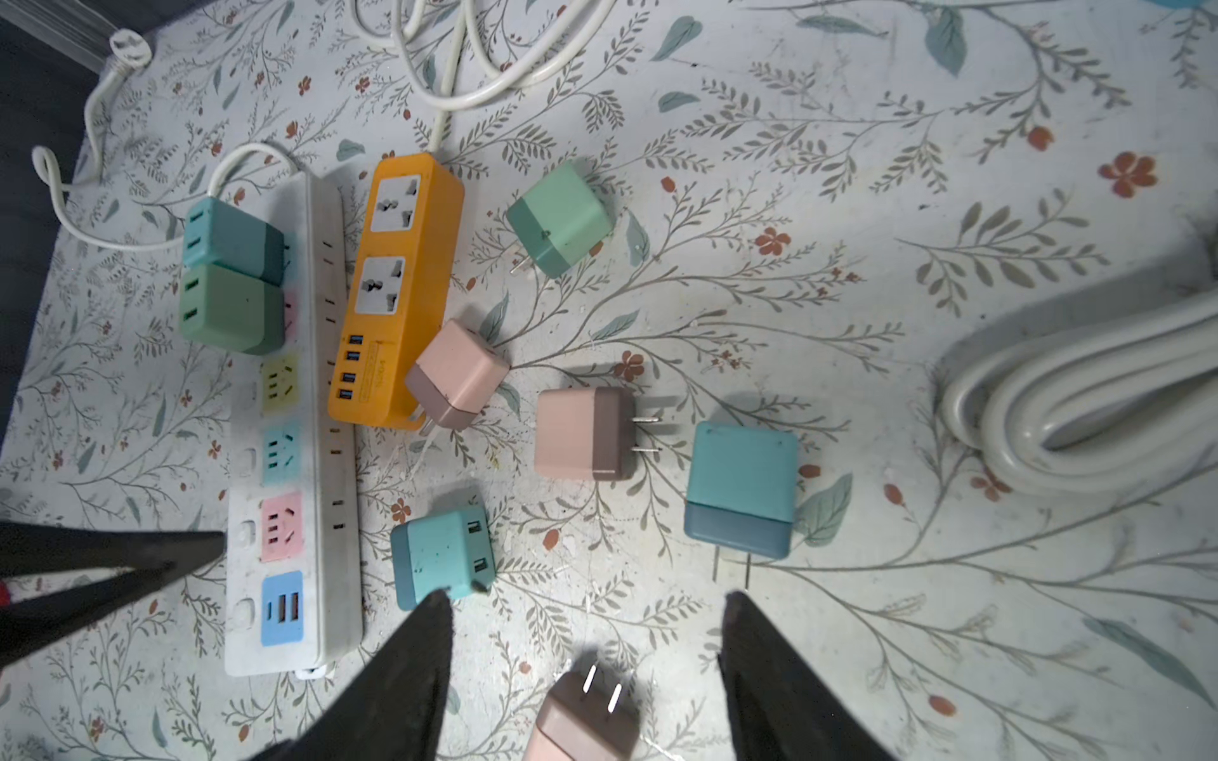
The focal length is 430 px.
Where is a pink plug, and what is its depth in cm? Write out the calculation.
Location: (586, 718)
Edge pixels: (538, 712), (635, 712)
Apparent size = 635 - 538 = 97 px
Physical size ≈ 4.5 cm
Depth = focal length · physical size / apparent size = 430 · 4.5 / 97 = 19.9 cm
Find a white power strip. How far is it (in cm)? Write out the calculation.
Location: (290, 422)
Edge pixels: (292, 670), (302, 168)
Apparent size = √((302 - 292)² + (670 - 168)²) = 502 px
Physical size ≈ 30.1 cm
Depth = focal length · physical size / apparent size = 430 · 30.1 / 502 = 25.8 cm
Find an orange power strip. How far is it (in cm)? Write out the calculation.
Location: (394, 290)
Edge pixels: (372, 425), (423, 153)
Apparent size = √((423 - 372)² + (425 - 153)²) = 277 px
Physical size ≈ 15.7 cm
Depth = focal length · physical size / apparent size = 430 · 15.7 / 277 = 24.4 cm
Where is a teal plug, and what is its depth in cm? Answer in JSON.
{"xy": [231, 240], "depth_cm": 26.6}
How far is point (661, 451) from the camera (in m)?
0.21
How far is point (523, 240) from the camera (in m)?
0.23
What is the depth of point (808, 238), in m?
0.21
